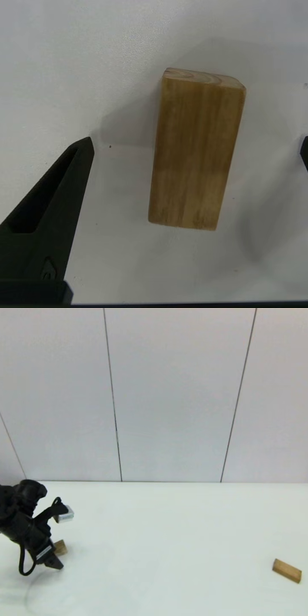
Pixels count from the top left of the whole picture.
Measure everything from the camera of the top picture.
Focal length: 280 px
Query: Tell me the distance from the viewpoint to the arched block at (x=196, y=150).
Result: 3.9 inches
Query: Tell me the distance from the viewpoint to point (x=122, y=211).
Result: 5.9 inches
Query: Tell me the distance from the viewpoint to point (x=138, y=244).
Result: 6.2 inches
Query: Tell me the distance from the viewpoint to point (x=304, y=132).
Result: 4.8 inches
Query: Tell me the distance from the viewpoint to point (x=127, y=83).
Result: 4.8 inches
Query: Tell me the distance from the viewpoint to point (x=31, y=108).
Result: 5.2 inches
